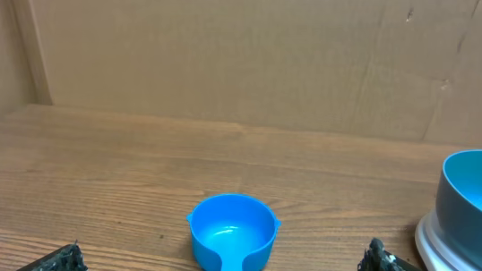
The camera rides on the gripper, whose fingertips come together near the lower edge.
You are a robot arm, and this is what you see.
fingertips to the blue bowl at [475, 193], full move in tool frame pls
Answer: It's 11.2 in to the right, 4.3 in down and 8.3 in forward in the gripper's frame.
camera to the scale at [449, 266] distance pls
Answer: That's 11.0 in.
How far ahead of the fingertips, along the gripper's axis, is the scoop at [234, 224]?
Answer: 7.8 in along the approach axis.
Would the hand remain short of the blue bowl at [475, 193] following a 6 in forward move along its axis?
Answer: Yes
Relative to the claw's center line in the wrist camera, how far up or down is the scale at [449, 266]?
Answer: The scale at [449, 266] is 5.7 in down.
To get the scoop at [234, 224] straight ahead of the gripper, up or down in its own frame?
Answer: In the gripper frame, pointing straight at the scoop at [234, 224] requires the gripper to move down.
